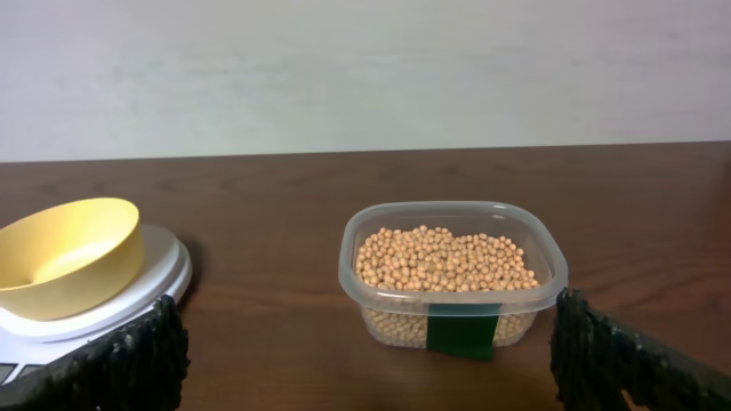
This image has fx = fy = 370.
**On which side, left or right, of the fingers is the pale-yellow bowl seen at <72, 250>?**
Left.

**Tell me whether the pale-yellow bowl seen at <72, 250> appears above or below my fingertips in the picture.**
Above.

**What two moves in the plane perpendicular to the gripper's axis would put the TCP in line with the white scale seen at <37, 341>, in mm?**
Left 243 mm, down 136 mm.

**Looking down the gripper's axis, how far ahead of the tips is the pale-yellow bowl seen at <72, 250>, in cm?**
21.3 cm.

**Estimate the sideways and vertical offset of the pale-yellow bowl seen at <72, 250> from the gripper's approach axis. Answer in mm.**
Left 265 mm, down 107 mm.

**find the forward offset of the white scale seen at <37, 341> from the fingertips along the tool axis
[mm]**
132 mm.

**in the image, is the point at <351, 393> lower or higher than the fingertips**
Lower.

